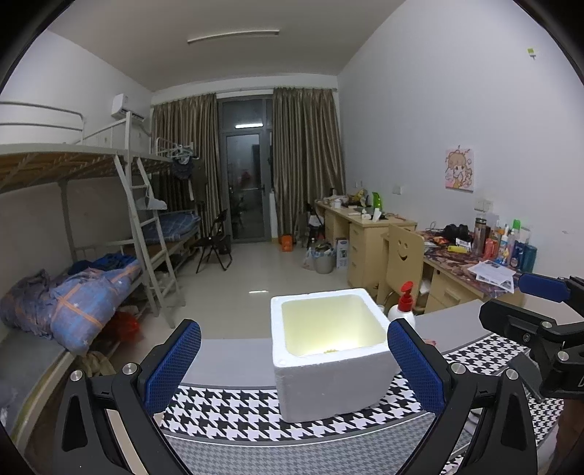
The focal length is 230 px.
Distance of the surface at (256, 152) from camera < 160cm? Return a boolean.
False
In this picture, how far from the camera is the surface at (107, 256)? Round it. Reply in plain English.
The z-distance from the camera to the surface at (107, 256) is 142cm.
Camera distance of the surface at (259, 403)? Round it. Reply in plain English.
The z-distance from the camera to the surface at (259, 403) is 34cm.
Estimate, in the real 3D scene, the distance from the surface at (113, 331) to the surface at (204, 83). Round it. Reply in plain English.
Between the surface at (113, 331) and the surface at (204, 83), the distance is 395cm.
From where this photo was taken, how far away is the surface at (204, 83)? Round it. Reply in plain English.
Seen from the camera, the surface at (204, 83) lies at a depth of 287cm.
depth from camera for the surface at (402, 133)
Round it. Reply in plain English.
The estimated depth of the surface at (402, 133) from the camera is 184cm.
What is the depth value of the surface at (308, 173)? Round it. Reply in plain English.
Relative to the camera, the surface at (308, 173) sits at a depth of 361cm.
